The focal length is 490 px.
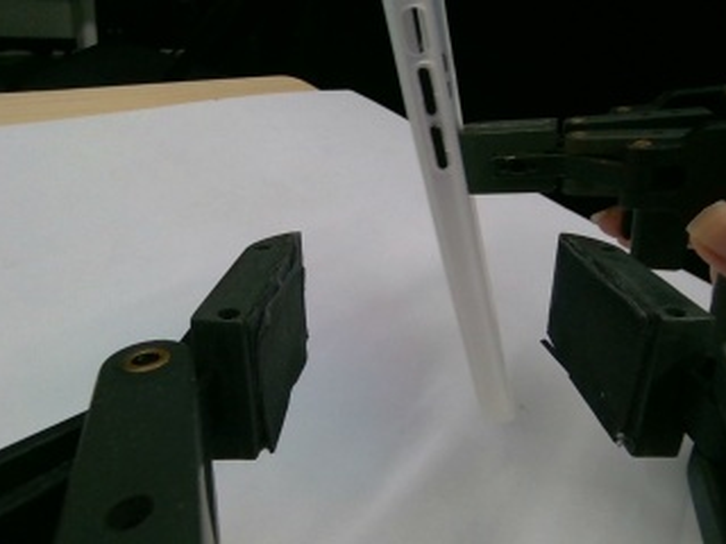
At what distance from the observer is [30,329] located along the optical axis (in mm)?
229

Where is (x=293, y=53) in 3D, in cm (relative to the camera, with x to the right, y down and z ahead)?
(-15.5, -49.7, 112.2)

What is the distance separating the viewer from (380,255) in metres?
0.343

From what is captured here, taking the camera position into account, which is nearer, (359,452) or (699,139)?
(699,139)

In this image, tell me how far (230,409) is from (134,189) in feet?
0.970

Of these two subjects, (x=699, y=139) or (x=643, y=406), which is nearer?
(x=643, y=406)

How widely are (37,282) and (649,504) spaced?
322mm

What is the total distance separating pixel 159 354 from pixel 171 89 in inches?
19.92

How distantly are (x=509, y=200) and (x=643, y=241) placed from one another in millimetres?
312

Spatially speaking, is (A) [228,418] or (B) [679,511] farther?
(B) [679,511]

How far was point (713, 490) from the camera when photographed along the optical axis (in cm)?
6.5

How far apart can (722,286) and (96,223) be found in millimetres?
317

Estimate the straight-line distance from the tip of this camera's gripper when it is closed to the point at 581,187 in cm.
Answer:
8.3

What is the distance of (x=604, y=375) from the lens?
8.5 cm

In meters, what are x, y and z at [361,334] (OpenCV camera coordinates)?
(0.000, 0.035, 0.277)

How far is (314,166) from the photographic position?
42.0 cm

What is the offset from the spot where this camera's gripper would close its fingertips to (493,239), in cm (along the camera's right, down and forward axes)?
(9.0, -3.4, 28.9)

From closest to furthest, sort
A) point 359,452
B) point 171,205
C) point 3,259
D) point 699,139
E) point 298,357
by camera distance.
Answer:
point 298,357 < point 699,139 < point 359,452 < point 3,259 < point 171,205

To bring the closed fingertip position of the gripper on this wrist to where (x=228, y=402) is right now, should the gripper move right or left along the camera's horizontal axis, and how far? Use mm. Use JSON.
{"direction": "left", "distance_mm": 39}

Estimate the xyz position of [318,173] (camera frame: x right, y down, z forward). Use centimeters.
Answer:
(-3.6, -8.2, 41.2)

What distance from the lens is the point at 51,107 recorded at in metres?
0.423

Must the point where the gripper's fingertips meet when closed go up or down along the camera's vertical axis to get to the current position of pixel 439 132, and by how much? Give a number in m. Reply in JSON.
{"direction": "up", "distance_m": 0.044}

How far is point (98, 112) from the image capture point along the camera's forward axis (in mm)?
431

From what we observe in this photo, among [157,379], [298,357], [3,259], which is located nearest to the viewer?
[157,379]

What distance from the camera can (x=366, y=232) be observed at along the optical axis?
0.361 metres

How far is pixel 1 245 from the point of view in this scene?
265 millimetres
